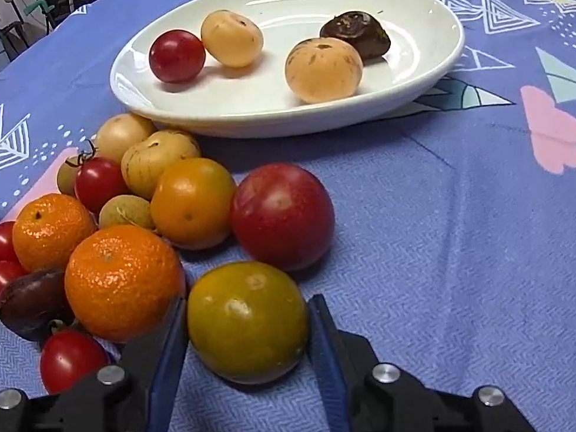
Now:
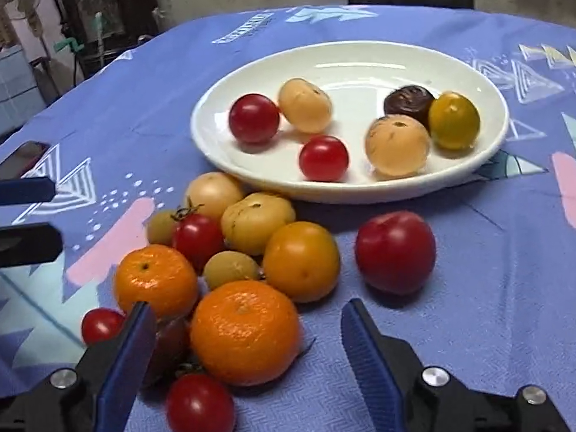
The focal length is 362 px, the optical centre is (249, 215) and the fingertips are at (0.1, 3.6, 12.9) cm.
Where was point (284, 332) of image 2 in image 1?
[153, 281]
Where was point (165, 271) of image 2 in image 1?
[57, 219]
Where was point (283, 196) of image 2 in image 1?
[187, 133]
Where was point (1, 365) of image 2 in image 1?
out of view
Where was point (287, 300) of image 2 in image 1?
[165, 245]
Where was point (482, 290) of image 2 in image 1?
[418, 238]
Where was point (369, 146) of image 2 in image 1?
[289, 72]
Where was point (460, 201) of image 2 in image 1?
[401, 134]
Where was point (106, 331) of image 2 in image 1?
[5, 283]
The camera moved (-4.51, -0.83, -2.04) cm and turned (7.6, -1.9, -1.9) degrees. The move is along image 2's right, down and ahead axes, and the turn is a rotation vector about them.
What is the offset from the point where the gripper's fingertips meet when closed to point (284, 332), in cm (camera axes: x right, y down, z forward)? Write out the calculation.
Match in image 1: (153, 281)
Lens distortion: small
With the camera's turn undone = (153, 281) rotated by (-7.6, 1.9, 1.9) degrees = (160, 328)
Disparity in x = 160 − 284 = -124 px
Pixels from centre = 160 − 249 = -89 px
Depth = (focal length × move right − pixels from centre × move ahead) / disparity = (362 × (-4.51) − (-89) × (-2.04)) / (-124) = (-1632.62 − 181.56) / (-124) = -1814.18 / (-124) = 14.6 cm
Right of the camera ≈ 1.5 cm
Down from the camera ≈ 4.9 cm
Offset = (right, down, depth) − fingertips = (1.5, 4.9, 14.6) − (0.1, 3.6, 12.9) = (1.4, 1.3, 1.7) cm
Between the fingers? maybe
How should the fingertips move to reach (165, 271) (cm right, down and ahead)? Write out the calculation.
Match in image 1: (57, 219)
Lens distortion: too large to triangulate
Depth ≈ 17.5 cm
Right of the camera ≈ -4.2 cm
Down from the camera ≈ 2.8 cm
Offset = (right, down, depth) − fingertips = (-4.2, 2.8, 17.5) − (0.1, 3.6, 12.9) = (-4.3, -0.8, 4.6) cm
Between the fingers? no
